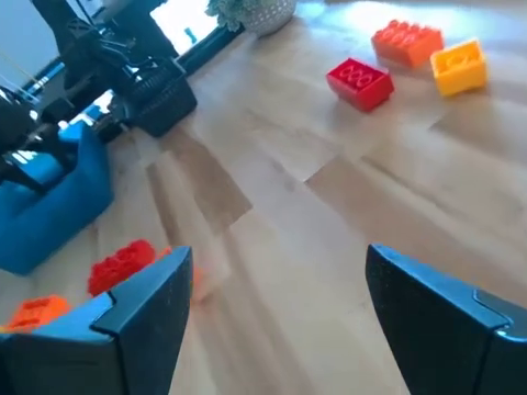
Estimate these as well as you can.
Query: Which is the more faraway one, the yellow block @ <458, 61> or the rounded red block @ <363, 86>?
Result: It's the rounded red block.
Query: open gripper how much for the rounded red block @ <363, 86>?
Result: It measures about 39 millimeters.
